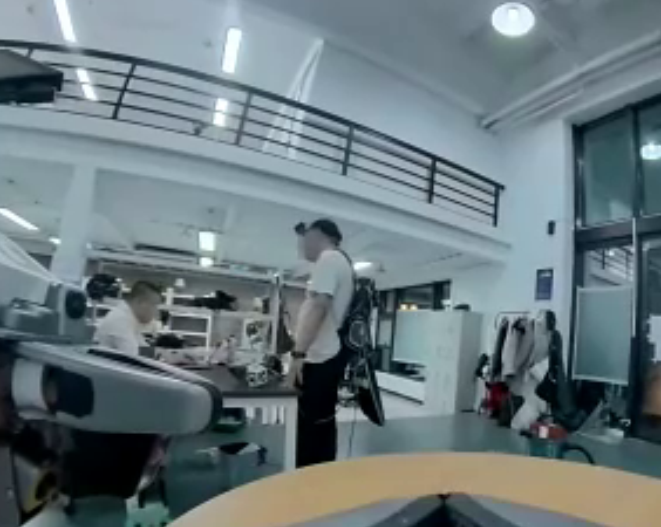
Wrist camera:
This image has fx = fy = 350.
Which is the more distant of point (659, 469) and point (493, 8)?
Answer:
point (493, 8)
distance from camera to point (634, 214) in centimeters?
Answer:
273
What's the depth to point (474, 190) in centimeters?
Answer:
396
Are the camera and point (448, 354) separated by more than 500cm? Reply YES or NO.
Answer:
NO
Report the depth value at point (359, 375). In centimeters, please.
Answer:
169
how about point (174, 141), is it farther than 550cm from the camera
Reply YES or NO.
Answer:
NO
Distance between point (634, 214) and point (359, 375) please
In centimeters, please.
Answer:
325
